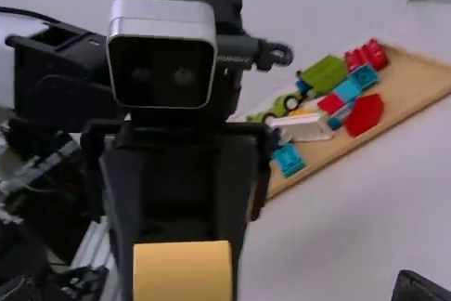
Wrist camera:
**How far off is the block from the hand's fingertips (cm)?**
2.5

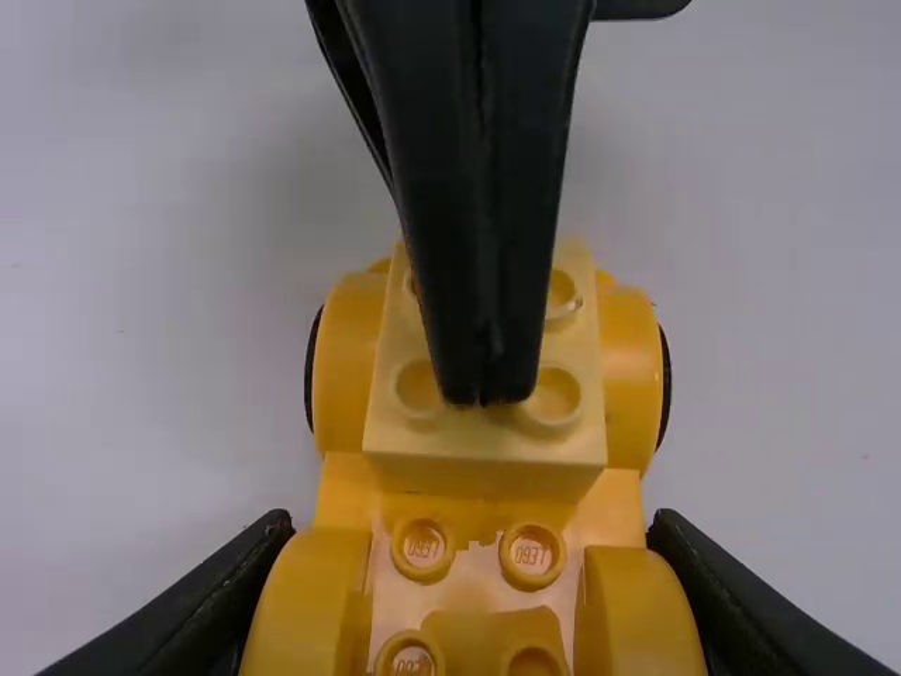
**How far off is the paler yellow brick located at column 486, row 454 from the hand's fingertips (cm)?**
3.1

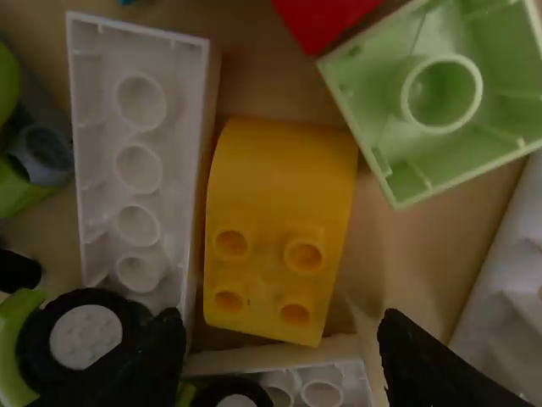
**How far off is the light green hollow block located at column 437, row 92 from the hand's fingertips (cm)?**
7.1

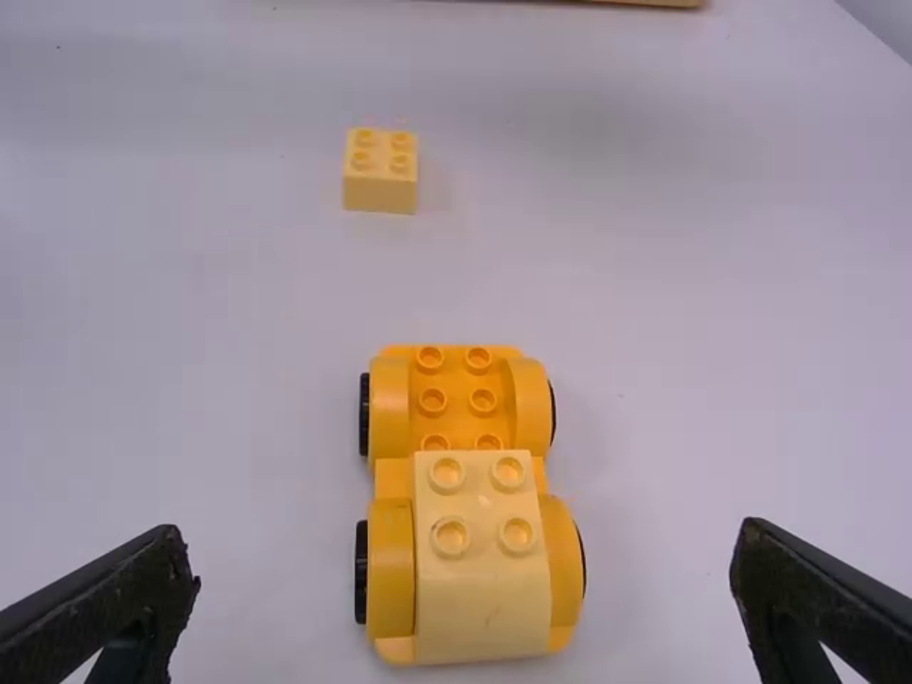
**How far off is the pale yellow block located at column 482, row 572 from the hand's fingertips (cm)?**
4.2

